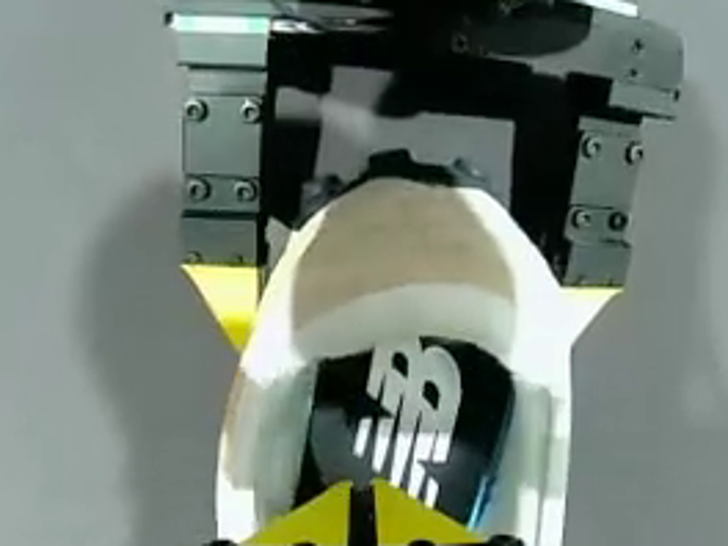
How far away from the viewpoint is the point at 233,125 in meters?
0.138

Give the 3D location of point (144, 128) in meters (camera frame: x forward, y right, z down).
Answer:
(0.197, -0.079, -0.052)

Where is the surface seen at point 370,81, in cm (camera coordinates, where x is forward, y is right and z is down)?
(19.6, 0.2, -6.7)

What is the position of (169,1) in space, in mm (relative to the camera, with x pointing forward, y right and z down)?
(125, -47, -66)

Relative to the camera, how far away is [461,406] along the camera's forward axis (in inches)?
6.33

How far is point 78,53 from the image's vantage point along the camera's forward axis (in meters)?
0.193

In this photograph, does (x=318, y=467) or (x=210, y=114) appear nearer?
(x=210, y=114)

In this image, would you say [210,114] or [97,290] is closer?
[210,114]

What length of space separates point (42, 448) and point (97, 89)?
14.5 cm

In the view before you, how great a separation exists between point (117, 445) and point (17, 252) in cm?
8.5

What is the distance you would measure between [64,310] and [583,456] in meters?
0.208

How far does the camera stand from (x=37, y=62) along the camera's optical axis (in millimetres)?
193

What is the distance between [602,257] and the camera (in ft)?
0.513

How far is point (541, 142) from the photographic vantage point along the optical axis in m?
0.198

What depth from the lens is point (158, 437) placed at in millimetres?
208

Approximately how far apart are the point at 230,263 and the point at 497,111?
110 mm

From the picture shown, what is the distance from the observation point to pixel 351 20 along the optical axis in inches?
5.00

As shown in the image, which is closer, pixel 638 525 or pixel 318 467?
pixel 318 467

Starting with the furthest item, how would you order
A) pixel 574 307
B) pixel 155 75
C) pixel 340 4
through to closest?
pixel 155 75 → pixel 574 307 → pixel 340 4

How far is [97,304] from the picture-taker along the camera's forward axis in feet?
0.665

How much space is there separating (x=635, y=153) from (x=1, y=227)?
22.5 centimetres

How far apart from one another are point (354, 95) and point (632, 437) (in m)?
0.168

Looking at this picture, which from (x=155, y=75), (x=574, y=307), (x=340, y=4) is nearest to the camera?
(x=340, y=4)
